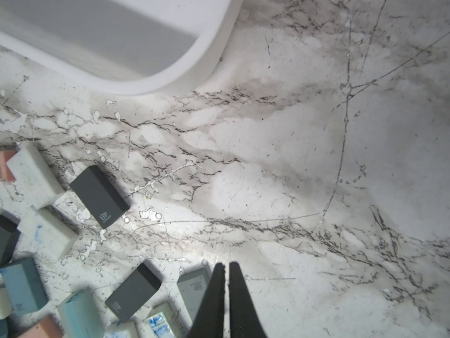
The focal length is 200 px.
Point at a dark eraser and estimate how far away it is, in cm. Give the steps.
Location: (92, 186)
Endpoints: (81, 173), (117, 219)
Apparent size = √((117 − 81)² + (219 − 173)²) = 58 px
Physical size ≈ 4.5 cm
Depth = focal length × physical size / apparent size = 200 × 4.5 / 58 = 15.5 cm
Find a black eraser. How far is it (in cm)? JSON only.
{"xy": [0, 233], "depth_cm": 17.1}
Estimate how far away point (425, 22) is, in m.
0.13
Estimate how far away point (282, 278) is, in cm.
16.2
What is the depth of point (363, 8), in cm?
13.5
